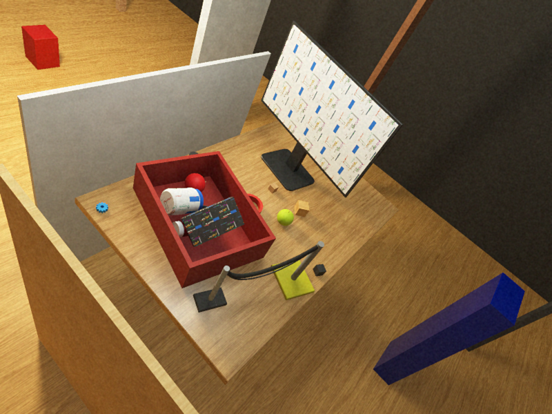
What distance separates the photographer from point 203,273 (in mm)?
1068

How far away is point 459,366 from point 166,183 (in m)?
2.234

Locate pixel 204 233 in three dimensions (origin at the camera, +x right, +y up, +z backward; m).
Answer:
(-0.218, -0.081, -1.116)

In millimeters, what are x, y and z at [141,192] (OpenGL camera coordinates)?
(-429, 45, -1168)

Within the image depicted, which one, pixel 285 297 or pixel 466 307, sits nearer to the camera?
pixel 285 297

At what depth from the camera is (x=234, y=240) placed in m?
1.245

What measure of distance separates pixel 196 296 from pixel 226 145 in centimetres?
70.8

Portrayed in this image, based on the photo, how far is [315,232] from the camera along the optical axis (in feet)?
4.645

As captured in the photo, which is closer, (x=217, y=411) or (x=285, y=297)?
(x=285, y=297)

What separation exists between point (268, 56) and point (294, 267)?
1120mm

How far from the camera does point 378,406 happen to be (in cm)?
201.2

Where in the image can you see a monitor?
(323, 116)

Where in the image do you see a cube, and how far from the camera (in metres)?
[301,208], 1.407 metres

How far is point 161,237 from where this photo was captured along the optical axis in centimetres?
111.7

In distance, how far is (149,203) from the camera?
3.718ft

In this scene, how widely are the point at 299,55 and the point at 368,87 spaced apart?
1.098 meters

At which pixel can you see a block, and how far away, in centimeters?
(319, 270), 126.6 centimeters

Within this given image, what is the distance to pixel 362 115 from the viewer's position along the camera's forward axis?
1.229 metres

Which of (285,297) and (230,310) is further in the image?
(285,297)

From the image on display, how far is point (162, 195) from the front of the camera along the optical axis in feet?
3.731

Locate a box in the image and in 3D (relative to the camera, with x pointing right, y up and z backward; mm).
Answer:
[212,221], at (-194, -46, -1124)
